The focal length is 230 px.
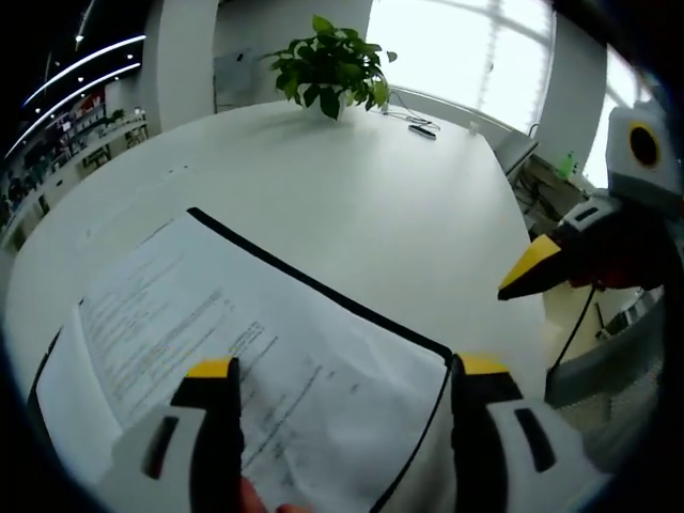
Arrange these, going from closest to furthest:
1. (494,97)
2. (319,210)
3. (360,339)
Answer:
(360,339) → (319,210) → (494,97)

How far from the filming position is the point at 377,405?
0.106 m

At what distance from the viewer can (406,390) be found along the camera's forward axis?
0.113 m

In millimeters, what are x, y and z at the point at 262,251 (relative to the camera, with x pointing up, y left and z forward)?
(4, 74, 196)

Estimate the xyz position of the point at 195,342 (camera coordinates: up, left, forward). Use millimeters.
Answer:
(-58, 101, 119)

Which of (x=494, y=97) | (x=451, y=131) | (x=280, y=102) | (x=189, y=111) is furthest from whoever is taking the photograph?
(x=189, y=111)

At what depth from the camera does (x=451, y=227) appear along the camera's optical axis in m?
0.262

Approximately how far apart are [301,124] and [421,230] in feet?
1.700

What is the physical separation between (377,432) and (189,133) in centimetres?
84.5

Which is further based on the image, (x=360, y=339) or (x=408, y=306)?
(x=408, y=306)

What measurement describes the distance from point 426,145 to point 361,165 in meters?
0.313

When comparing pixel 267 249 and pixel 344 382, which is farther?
pixel 267 249

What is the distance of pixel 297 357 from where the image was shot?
0.125 metres

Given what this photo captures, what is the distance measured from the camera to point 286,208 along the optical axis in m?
0.248

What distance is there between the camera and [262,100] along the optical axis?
2.205 m

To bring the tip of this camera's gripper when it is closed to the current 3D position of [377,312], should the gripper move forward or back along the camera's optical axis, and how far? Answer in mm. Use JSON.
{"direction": "forward", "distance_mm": 50}

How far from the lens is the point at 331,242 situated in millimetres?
215

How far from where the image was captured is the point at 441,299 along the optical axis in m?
0.179

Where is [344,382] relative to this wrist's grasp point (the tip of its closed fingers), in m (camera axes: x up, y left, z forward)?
(-0.014, 0.003, 0.001)

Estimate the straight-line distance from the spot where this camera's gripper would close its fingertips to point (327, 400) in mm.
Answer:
27

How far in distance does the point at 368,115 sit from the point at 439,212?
724 millimetres

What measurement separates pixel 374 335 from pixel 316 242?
109mm

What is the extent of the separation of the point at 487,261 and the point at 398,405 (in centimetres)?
19.7

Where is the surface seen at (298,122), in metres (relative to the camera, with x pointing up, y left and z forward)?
(0.407, 0.138, 0.588)

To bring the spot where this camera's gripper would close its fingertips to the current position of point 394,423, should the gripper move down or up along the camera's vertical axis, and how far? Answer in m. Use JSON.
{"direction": "down", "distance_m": 0.035}

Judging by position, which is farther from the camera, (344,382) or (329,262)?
(329,262)

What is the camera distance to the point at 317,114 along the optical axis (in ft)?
1.848
